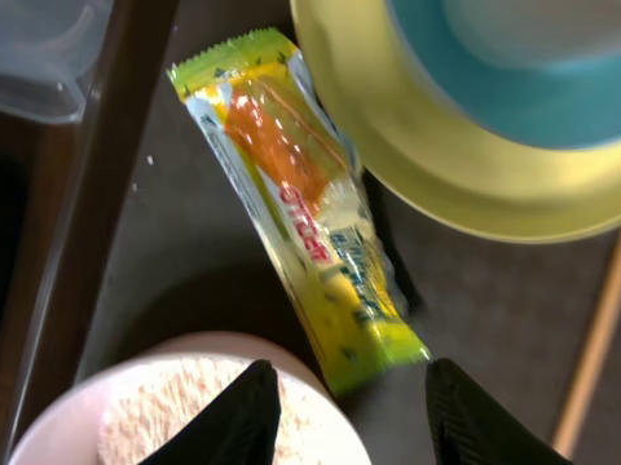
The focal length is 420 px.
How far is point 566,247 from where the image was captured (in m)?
0.174

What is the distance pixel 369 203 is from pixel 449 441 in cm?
10.5

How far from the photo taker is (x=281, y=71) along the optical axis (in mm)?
144

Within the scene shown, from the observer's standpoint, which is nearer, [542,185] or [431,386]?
[431,386]

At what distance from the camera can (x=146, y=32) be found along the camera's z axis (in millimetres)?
156

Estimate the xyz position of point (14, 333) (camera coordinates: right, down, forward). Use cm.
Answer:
(-11.4, 3.9, 17.3)

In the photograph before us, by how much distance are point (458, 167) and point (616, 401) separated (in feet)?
0.462

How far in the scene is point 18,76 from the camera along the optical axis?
0.508ft

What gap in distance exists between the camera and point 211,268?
0.171 metres

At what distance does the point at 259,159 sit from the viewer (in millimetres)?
153

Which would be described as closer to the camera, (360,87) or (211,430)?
(211,430)

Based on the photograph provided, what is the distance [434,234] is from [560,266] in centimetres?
6.0

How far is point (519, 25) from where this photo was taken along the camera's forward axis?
5.96 inches

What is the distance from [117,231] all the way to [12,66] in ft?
0.215

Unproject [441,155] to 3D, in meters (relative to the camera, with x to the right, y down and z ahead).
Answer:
(0.051, -0.030, 0.160)

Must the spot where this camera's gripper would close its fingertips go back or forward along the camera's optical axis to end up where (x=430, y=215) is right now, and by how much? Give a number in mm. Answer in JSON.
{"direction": "forward", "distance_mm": 59}

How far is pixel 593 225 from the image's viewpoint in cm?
15.5

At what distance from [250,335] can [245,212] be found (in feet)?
0.167

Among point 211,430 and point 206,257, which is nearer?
point 211,430

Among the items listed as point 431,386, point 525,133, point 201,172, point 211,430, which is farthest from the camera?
point 201,172

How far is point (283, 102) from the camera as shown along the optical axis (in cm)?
14.7

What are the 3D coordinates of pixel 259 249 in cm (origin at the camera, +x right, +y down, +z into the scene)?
(-2.0, 0.7, 17.0)

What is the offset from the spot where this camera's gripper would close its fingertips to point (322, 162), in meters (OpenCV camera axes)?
(-0.004, -0.059, 0.056)

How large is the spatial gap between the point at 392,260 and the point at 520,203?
0.056 m

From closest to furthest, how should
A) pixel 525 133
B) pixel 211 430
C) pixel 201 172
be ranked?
pixel 211 430 → pixel 525 133 → pixel 201 172

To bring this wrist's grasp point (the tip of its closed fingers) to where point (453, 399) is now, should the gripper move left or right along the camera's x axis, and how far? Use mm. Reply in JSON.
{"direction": "right", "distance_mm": 17}

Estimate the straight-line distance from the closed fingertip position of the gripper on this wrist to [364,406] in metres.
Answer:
0.100
